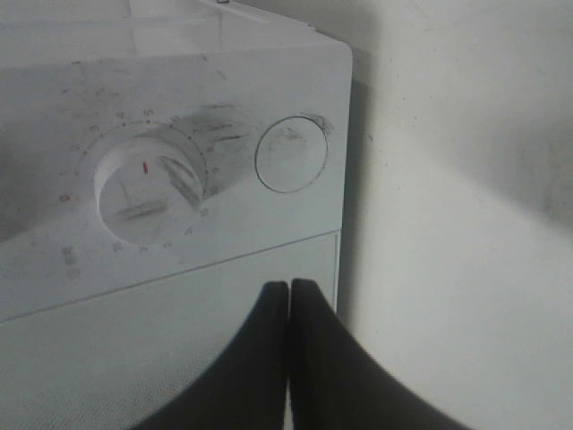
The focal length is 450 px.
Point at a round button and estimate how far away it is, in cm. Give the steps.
Location: (290, 157)
Edges: (291, 116), (291, 192)
Apparent size = 192 − 116 = 76 px
Physical size ≈ 3.5 cm
Depth = focal length × physical size / apparent size = 450 × 3.5 / 76 = 20.7 cm
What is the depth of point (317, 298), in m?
0.104
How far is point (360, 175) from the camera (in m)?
0.230
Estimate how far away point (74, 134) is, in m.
0.158
